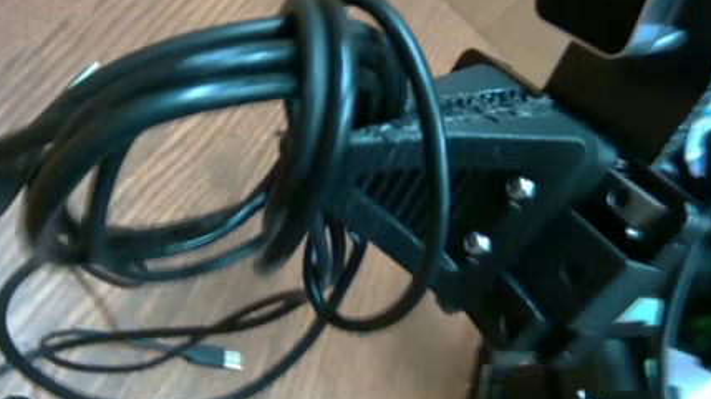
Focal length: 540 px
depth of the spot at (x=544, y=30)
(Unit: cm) 84.6 centimeters.
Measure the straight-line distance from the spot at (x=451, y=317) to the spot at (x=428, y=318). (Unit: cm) 3.4 centimeters.
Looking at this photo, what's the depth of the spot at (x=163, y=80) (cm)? 9.4 centimeters.
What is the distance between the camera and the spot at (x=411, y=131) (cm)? 14.0 centimeters.
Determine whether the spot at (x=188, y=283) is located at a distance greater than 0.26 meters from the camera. Yes.
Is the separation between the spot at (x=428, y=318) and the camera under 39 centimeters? No.
